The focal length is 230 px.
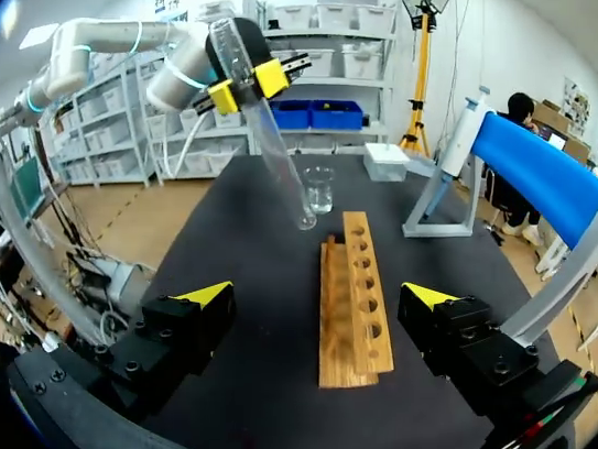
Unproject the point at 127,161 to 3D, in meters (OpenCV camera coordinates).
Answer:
(-2.193, -0.726, 2.265)

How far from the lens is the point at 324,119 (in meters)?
1.67

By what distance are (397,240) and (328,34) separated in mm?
1740

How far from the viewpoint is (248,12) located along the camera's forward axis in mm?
1195

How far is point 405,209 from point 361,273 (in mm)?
306

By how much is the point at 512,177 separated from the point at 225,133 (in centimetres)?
209.1

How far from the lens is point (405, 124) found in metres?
2.11

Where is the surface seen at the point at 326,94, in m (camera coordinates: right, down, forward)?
(0.259, -1.305, 2.062)

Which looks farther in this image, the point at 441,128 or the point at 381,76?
the point at 441,128

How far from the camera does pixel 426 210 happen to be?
33.4cm

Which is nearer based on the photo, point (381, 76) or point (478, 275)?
point (478, 275)

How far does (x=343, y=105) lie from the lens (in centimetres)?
199.6

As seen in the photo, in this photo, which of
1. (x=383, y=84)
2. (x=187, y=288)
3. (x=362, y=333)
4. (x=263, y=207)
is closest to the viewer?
(x=362, y=333)

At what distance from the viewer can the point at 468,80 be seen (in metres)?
1.66

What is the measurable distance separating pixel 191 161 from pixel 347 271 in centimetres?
212.2

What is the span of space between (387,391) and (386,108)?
2286 millimetres

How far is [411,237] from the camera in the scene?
42.0 centimetres

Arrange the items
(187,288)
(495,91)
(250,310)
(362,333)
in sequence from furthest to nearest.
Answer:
1. (495,91)
2. (187,288)
3. (250,310)
4. (362,333)

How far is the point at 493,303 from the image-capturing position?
269mm

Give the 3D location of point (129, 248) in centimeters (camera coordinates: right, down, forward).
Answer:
(-135.9, 22.0, 149.2)

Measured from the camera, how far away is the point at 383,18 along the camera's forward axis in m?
1.15

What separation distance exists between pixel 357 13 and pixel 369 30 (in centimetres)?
17.9

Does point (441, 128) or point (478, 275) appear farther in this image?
point (441, 128)
